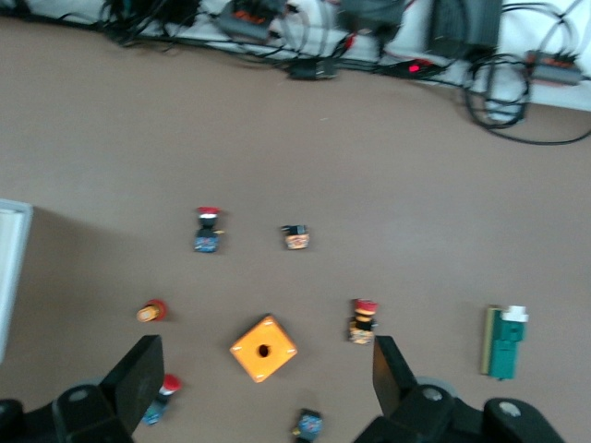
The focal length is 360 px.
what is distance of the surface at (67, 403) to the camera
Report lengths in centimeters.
10 cm

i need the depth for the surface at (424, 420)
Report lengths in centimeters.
10 cm

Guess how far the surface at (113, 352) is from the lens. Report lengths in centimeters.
63 cm

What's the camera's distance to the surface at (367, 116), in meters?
0.67 m

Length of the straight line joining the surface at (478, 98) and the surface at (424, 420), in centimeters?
73 cm

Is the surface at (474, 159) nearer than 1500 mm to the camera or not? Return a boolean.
True

